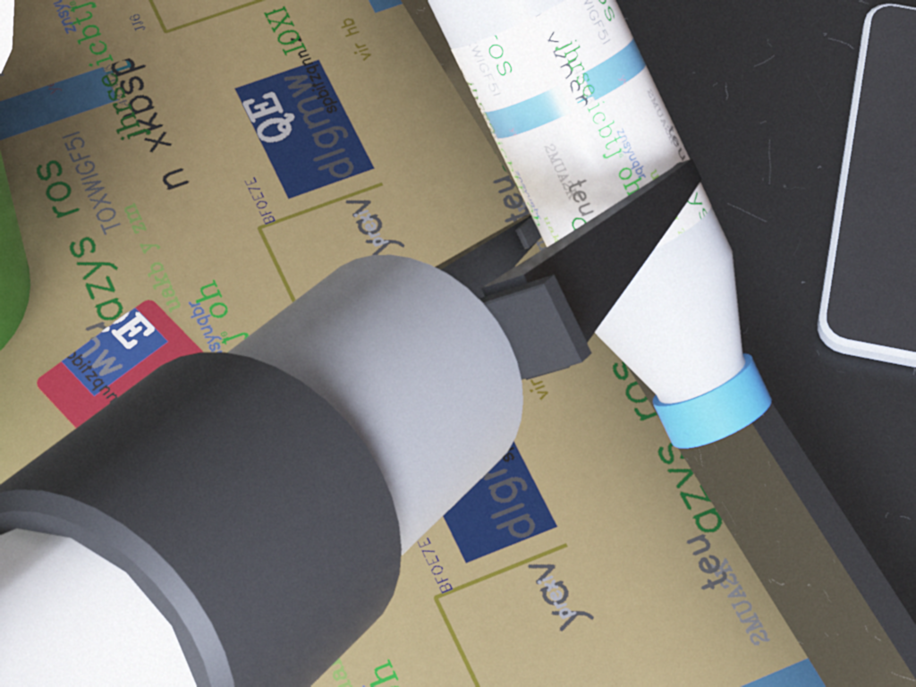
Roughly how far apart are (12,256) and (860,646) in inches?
12.78

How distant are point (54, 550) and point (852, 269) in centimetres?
49.8

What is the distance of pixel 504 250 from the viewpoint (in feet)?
2.131

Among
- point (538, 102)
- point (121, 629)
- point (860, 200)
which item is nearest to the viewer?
point (121, 629)

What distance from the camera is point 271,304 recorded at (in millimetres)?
890

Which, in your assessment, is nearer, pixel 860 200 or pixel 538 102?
pixel 538 102

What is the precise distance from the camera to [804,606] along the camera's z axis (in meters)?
0.809

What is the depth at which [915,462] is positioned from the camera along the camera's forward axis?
86.2 centimetres

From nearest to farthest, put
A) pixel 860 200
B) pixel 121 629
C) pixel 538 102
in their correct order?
pixel 121 629 → pixel 538 102 → pixel 860 200

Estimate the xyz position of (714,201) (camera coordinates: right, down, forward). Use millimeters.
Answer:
(97, -54, 914)

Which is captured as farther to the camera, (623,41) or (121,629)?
(623,41)

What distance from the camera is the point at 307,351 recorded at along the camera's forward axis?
1.694 ft

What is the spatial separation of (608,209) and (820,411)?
292 millimetres

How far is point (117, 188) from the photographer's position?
0.913m

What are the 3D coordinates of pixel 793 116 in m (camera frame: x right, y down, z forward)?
(0.130, -0.088, 0.935)

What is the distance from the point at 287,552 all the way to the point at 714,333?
209 millimetres

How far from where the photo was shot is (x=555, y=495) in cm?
85.5

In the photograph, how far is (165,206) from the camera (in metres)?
0.910

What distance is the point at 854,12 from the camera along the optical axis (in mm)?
960

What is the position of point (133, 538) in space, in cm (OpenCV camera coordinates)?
(-6.1, 3.6, 44.9)

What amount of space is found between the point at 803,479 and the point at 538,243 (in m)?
0.173
